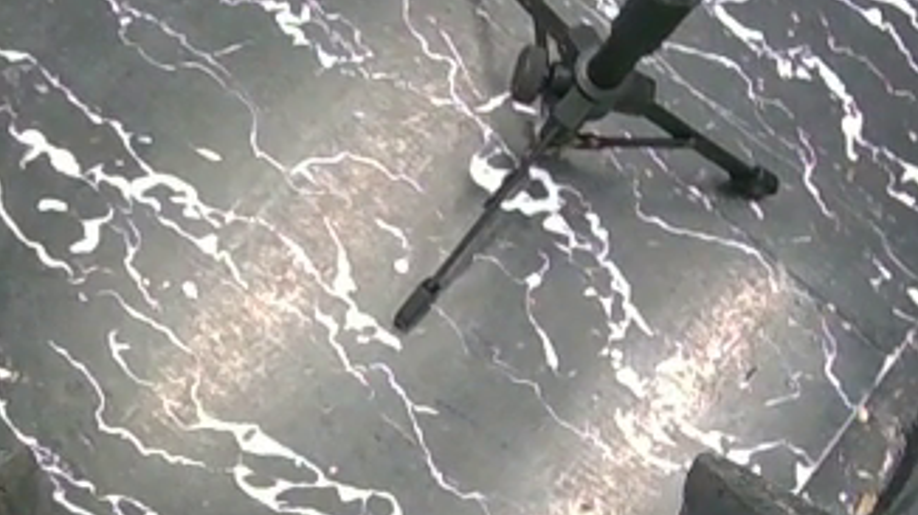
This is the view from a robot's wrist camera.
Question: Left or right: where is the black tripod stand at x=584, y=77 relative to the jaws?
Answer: Right

